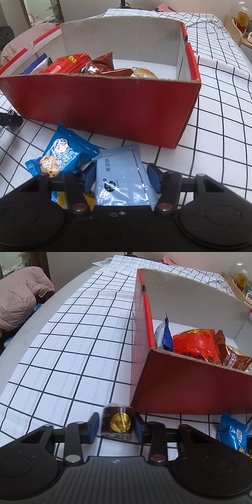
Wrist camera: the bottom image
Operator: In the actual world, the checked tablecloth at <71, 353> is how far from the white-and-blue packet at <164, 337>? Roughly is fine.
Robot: The distance is about 15 cm.
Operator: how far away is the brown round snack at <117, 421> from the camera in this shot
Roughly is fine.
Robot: It's about 13 cm away.
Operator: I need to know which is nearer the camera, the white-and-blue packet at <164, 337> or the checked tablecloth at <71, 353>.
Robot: Closer: the white-and-blue packet
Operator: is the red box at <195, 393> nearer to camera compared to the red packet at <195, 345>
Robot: Yes
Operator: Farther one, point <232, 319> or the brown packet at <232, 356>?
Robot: My answer is point <232, 319>.
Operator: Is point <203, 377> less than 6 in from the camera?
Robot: Yes
